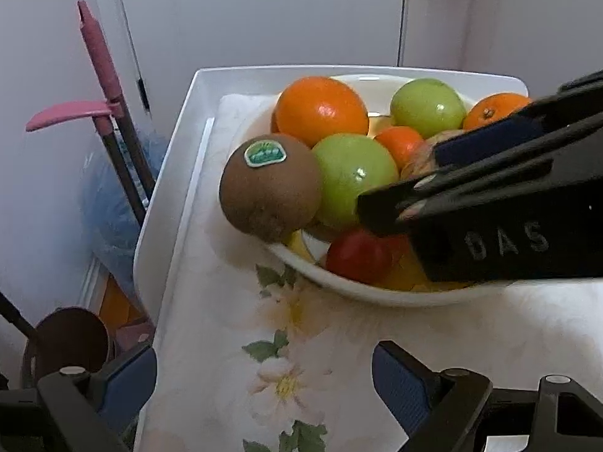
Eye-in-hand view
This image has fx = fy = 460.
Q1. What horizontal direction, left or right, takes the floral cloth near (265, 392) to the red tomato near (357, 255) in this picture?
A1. right

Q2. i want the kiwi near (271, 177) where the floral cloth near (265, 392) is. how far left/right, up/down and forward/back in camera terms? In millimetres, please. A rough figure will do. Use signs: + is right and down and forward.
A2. (-3, 99, 6)

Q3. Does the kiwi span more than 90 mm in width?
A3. no

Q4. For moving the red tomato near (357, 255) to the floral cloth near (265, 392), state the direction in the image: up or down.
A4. down

